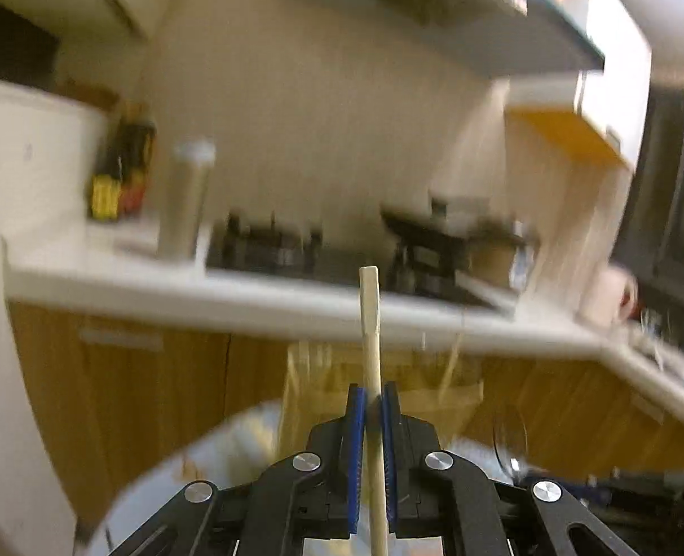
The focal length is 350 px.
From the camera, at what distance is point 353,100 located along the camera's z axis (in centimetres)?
98.9

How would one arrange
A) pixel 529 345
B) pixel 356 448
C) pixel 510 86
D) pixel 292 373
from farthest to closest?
pixel 510 86 → pixel 529 345 → pixel 292 373 → pixel 356 448

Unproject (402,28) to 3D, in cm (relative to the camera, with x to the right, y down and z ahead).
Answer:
(17.5, -83.4, 92.0)

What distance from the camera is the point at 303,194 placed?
3.432ft

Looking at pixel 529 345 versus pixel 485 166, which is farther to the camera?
pixel 485 166

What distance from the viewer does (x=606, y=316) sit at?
3.142 feet

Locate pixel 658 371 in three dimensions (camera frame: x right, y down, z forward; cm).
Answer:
(97.4, 26.7, 70.8)

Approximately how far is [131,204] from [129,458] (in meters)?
0.580

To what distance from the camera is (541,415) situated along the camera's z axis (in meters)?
0.883

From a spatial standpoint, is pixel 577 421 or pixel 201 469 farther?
pixel 577 421

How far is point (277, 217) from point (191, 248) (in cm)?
52.9

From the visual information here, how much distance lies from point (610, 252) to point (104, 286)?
1.888 metres

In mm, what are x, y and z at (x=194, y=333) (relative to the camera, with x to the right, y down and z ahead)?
(-219, 78, 477)

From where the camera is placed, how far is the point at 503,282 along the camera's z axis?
1079 millimetres

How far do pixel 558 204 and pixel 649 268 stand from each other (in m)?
0.592

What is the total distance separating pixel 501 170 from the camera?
123.0cm

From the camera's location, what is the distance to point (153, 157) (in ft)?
2.823

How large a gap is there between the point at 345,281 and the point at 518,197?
1009mm

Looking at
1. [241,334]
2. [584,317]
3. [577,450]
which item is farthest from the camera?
[584,317]

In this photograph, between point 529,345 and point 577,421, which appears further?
point 577,421

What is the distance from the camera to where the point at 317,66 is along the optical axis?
3.017 ft

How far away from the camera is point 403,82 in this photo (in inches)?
39.73

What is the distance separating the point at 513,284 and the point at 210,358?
0.974 metres
